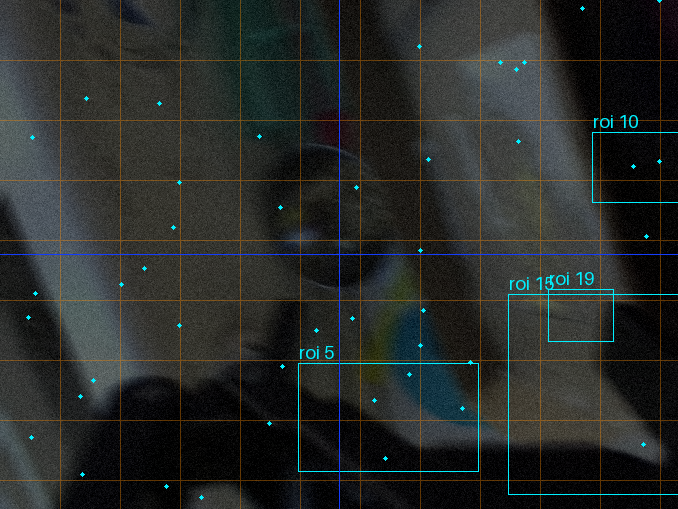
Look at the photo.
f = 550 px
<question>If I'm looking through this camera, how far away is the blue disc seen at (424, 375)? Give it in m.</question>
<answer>0.478</answer>
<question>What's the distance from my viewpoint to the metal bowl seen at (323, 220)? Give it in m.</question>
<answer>0.467</answer>
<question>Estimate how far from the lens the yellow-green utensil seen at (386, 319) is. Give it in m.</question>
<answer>0.509</answer>
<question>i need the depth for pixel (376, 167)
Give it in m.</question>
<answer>0.279</answer>
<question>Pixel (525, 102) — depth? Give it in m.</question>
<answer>0.203</answer>
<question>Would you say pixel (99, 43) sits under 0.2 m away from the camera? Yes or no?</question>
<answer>no</answer>
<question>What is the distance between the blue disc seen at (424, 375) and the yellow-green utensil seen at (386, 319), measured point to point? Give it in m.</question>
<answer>0.062</answer>
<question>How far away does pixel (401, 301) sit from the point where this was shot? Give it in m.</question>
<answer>0.501</answer>
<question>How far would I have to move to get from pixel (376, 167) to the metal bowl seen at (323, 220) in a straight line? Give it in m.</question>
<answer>0.191</answer>
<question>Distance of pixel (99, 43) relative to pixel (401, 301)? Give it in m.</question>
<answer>0.316</answer>
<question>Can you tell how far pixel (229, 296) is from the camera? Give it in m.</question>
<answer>0.472</answer>
